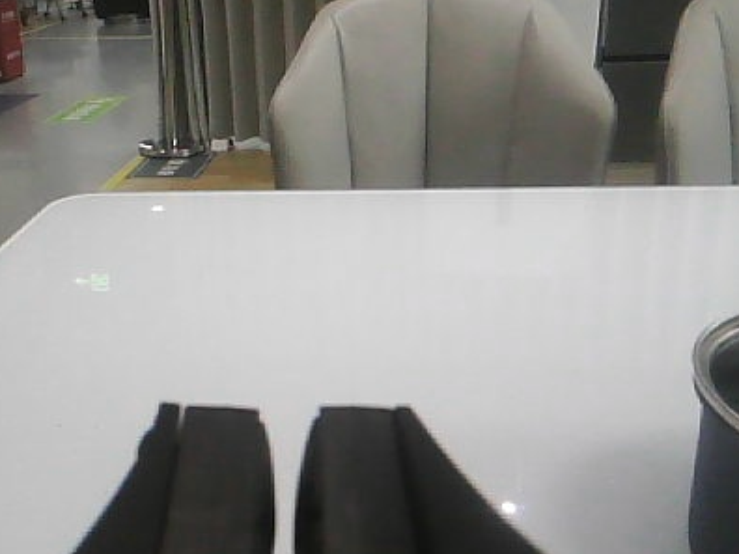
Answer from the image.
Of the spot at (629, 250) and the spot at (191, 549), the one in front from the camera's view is the spot at (191, 549).
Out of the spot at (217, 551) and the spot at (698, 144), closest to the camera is the spot at (217, 551).
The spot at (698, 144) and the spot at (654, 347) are 74.9 centimetres apart.
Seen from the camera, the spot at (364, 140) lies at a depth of 135.3 centimetres.
